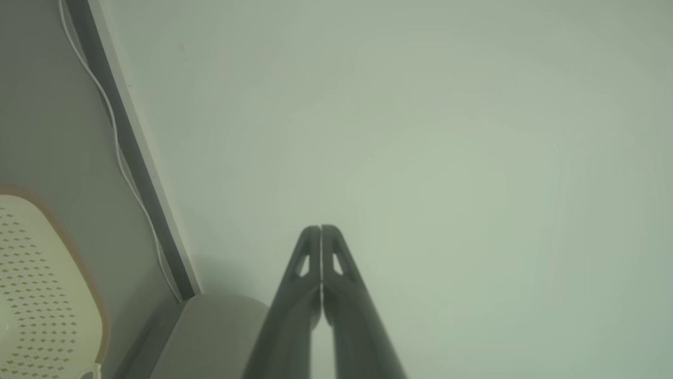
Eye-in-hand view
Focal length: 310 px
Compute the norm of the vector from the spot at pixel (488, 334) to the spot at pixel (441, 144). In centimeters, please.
69.4 centimeters
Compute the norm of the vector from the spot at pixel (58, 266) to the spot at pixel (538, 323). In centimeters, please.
121.5 centimeters
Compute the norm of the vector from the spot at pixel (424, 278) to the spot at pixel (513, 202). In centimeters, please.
31.8 centimeters
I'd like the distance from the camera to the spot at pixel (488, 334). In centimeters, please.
99.9 centimeters
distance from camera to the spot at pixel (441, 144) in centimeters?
72.6 centimeters
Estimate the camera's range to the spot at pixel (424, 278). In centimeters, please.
90.5 centimeters
